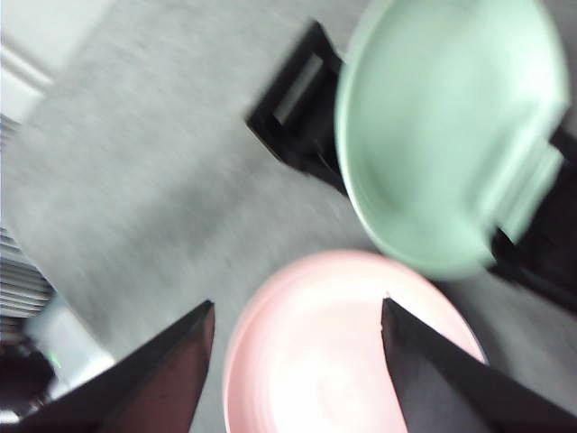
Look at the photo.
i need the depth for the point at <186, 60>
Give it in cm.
56.0 cm
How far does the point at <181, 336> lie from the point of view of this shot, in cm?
9.7 cm
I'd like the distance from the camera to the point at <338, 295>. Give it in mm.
357 mm
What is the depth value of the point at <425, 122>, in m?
0.284 m
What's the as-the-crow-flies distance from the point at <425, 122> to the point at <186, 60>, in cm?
39.4 cm
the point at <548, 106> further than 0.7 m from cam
no
